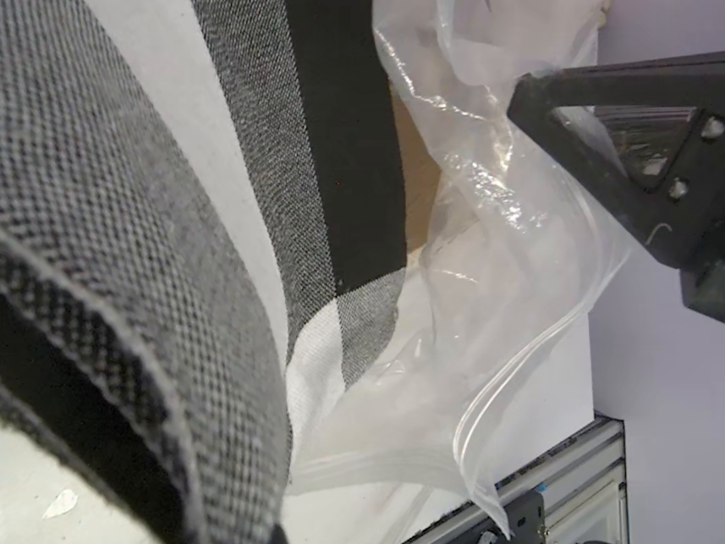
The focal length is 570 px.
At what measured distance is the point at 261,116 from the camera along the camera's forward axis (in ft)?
0.734

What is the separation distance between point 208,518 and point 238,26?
0.185 meters

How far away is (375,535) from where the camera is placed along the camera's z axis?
46.9 cm

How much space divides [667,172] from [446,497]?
14.59 inches

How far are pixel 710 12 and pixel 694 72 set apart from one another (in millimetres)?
566

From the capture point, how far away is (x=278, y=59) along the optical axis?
0.744 feet

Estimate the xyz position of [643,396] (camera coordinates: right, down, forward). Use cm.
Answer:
(31.6, 13.3, 76.5)

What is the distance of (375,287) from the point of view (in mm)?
304

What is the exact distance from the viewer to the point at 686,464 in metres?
0.754

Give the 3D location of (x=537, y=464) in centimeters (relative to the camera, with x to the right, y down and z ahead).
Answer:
(17.4, 18.8, 66.6)

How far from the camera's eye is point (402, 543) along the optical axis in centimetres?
49.5

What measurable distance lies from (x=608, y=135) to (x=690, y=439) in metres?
0.606

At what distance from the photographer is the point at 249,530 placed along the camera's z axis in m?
0.073

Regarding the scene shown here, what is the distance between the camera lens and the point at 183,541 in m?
0.069

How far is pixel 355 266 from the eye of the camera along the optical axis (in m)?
0.288

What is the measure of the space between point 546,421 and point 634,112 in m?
0.486

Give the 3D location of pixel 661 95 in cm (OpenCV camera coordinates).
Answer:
(10.2, -6.0, 22.5)
